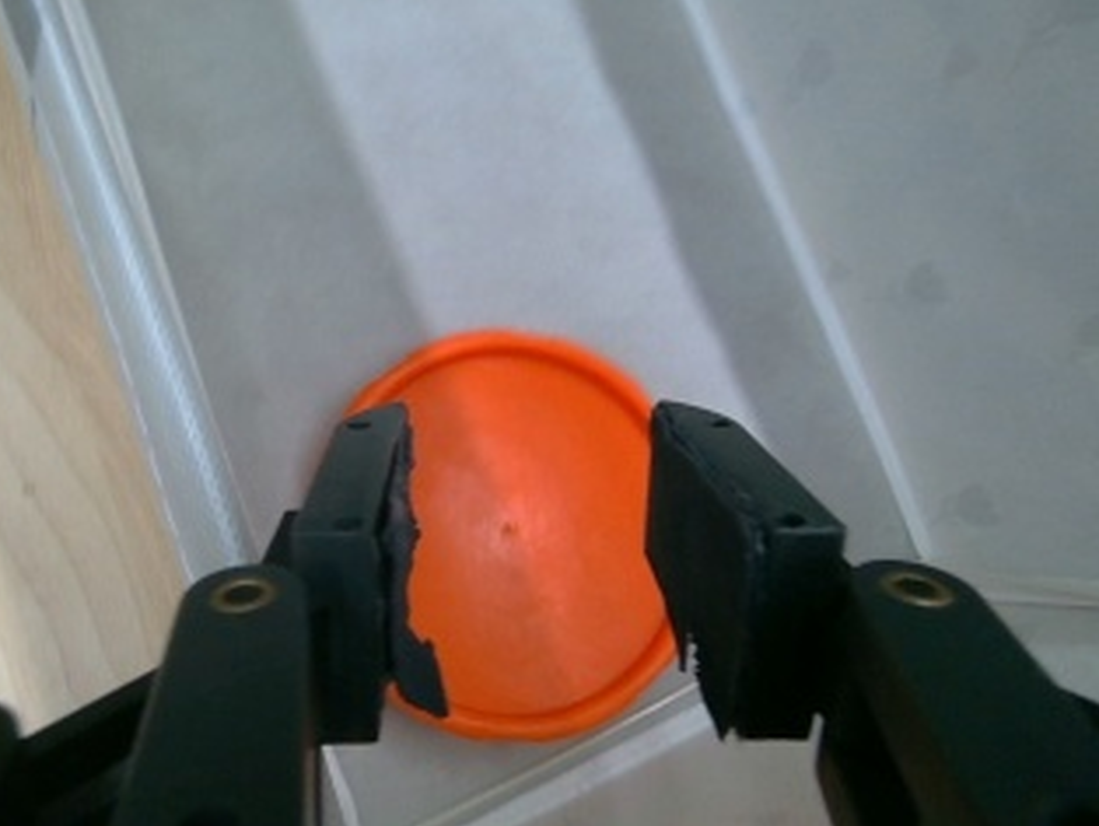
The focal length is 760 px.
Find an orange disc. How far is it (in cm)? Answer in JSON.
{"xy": [537, 610], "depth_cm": 27.9}
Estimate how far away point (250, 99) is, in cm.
31.0
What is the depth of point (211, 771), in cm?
4.9
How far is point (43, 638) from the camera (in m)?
0.26
